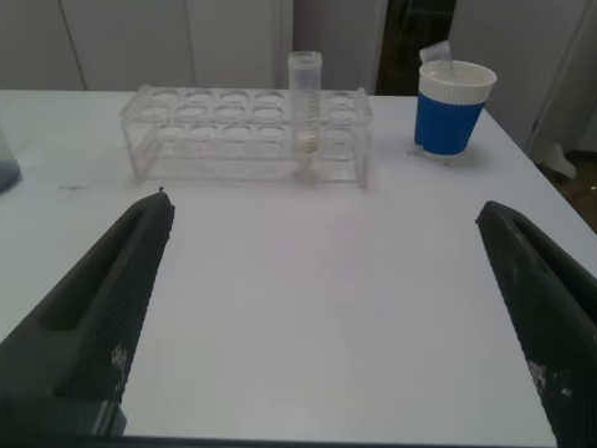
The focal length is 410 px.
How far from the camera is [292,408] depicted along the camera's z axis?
236mm

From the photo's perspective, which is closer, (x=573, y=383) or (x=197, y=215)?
(x=573, y=383)

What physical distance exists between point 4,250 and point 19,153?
0.585ft

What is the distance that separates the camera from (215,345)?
0.268 m

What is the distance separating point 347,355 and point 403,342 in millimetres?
40

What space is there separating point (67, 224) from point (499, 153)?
468 millimetres

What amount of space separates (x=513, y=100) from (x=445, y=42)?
1.286m

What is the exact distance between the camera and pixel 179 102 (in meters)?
0.417

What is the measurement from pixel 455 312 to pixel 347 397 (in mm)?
107

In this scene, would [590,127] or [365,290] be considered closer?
[365,290]

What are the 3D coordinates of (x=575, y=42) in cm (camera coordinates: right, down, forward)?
(91.0, -59.5, 133.7)

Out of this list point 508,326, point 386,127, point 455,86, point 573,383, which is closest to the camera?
point 573,383

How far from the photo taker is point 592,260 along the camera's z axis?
33.6 centimetres

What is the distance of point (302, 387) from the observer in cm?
24.6

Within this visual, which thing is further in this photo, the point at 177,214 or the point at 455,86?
the point at 455,86

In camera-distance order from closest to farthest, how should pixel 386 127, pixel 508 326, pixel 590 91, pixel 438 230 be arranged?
pixel 508 326 → pixel 438 230 → pixel 386 127 → pixel 590 91

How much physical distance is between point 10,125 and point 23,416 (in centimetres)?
58.2

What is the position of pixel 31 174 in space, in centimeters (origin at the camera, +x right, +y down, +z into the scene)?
(-28.5, -5.2, 42.3)

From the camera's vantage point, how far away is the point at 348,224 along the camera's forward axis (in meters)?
0.369

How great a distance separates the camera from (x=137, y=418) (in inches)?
9.00

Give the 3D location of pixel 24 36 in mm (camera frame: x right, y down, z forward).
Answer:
(-846, -577, 1223)

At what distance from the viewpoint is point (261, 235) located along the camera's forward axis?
1.164 feet

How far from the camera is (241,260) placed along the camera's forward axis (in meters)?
0.329
